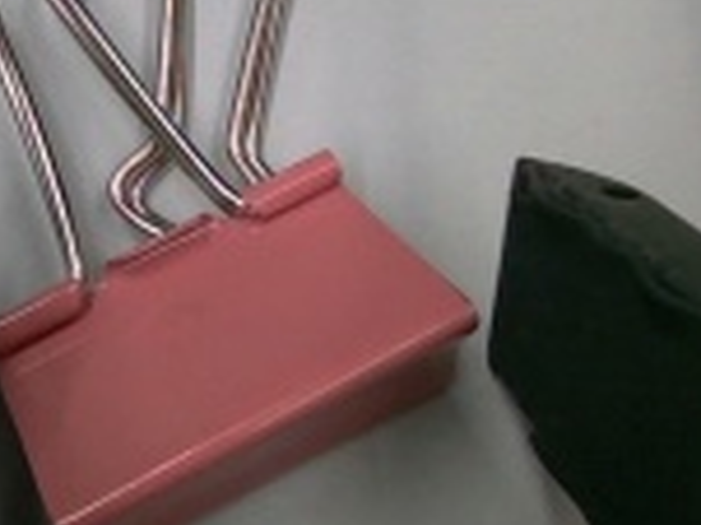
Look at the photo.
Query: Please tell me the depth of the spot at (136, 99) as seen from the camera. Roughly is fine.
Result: 116 millimetres
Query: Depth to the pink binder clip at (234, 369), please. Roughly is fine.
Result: 93 millimetres
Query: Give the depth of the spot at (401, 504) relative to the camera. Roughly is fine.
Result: 108 millimetres
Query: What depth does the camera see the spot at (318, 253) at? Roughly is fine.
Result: 100 millimetres
